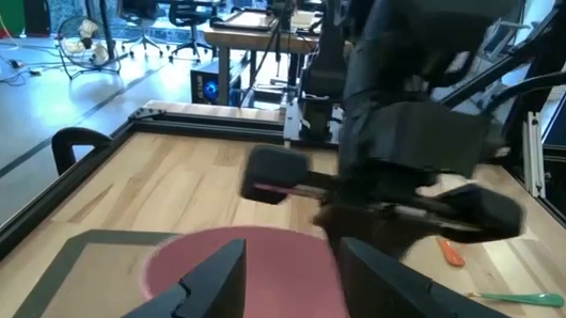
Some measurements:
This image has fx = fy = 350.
Measure the sideways offset of the green handle at (540, 299) from the jaws. Answer in centimetres. Roughly is fine. Say it as you would aloud.
Right: thirty centimetres
What forward distance along the approach axis separates the fingertips from the green handle at (540, 299) (centimetres)? Roughly is fine. Say it as you would aloud.
Twenty-three centimetres
